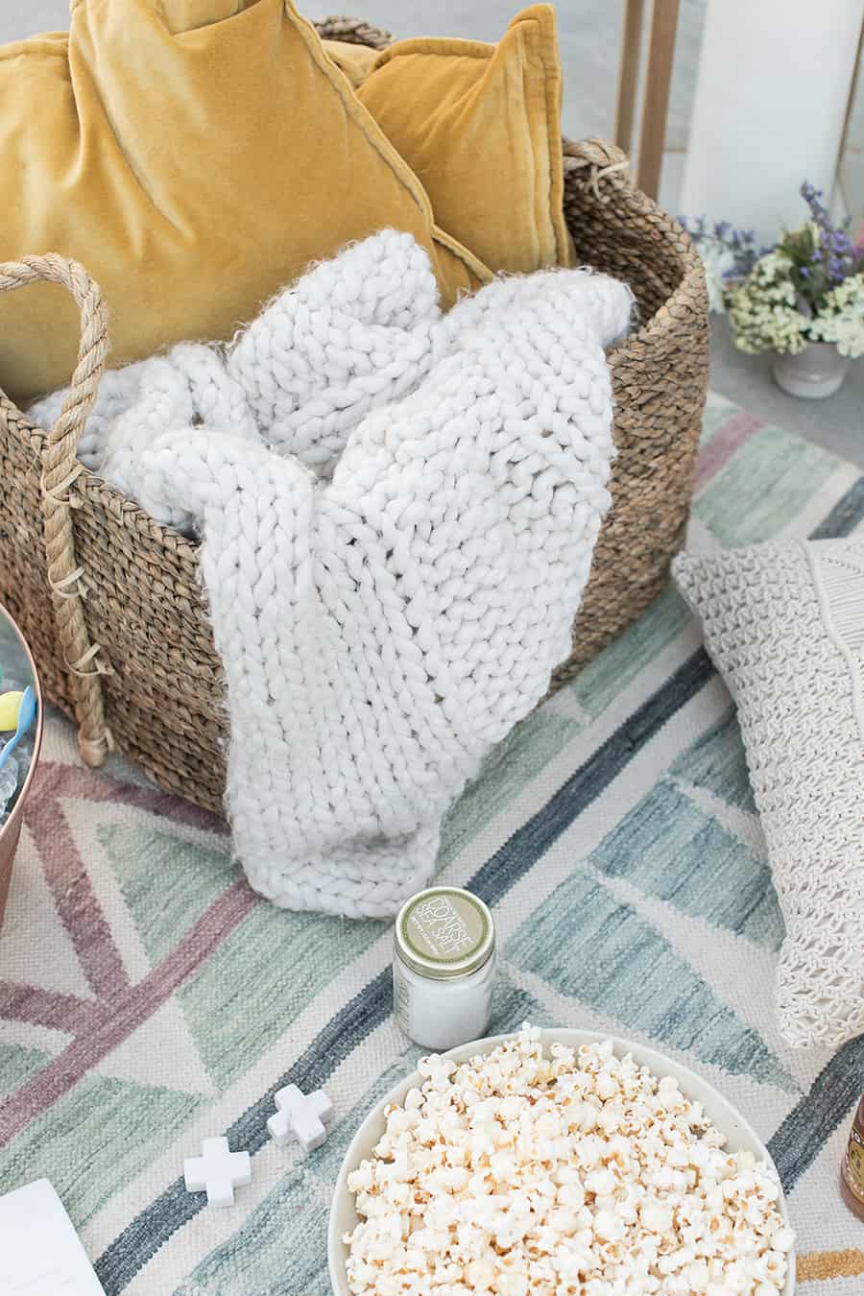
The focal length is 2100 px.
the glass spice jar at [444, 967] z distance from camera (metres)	1.42
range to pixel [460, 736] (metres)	1.51
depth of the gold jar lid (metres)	1.43
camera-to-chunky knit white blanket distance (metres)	1.42
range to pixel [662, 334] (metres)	1.54
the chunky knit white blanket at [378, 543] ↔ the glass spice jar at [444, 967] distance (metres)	0.29
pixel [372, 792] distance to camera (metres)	1.53
